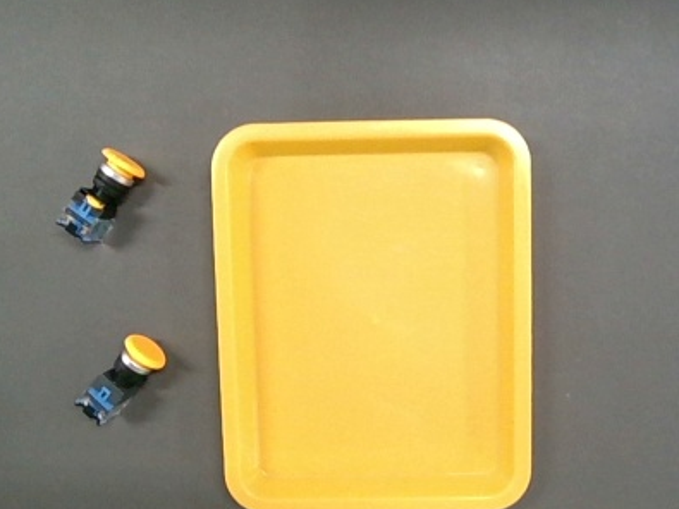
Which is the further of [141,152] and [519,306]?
[141,152]

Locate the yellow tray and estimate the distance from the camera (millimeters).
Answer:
(377, 317), 586 millimeters

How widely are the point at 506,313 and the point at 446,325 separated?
53 mm

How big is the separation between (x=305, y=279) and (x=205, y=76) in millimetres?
196

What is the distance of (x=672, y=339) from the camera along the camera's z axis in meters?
0.57

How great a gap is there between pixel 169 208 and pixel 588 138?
0.37 metres

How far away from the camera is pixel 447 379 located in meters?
0.58

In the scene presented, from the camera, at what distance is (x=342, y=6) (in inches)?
23.18

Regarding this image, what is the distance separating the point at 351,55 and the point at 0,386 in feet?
1.43

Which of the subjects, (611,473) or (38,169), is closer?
(611,473)

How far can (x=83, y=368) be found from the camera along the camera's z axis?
61.3cm

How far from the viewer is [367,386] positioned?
1.927ft

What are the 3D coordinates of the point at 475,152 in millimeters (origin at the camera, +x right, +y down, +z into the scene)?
(118, -88, 578)

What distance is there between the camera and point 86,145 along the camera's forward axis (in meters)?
0.61

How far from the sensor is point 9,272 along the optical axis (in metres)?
0.62

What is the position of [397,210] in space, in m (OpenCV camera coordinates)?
(0.052, -0.037, 0.584)

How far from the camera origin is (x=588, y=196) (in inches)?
22.51

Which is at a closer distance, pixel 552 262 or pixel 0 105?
pixel 552 262
